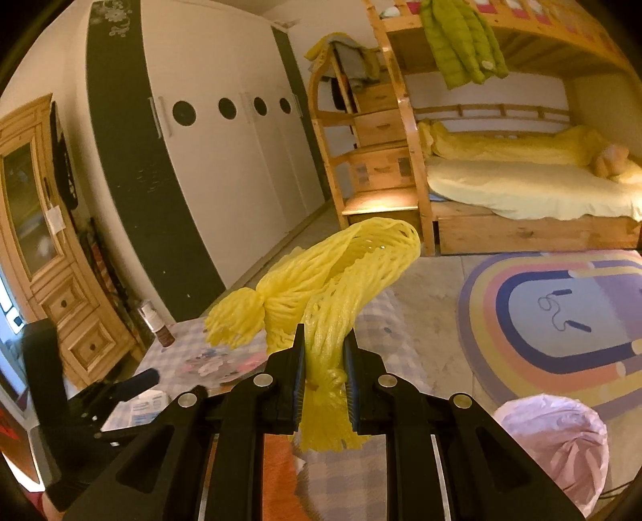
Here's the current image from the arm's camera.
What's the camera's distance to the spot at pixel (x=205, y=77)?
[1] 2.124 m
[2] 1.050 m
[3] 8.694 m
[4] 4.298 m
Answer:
2
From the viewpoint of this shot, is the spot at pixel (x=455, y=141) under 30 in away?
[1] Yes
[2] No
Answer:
2
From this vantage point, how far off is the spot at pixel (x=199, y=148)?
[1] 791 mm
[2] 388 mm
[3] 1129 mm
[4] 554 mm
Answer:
3
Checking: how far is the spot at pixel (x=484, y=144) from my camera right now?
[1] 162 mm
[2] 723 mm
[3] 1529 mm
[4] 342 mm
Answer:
3
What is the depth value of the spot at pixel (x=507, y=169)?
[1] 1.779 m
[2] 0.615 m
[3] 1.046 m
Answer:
3
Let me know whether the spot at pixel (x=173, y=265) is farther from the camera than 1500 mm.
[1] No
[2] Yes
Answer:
1
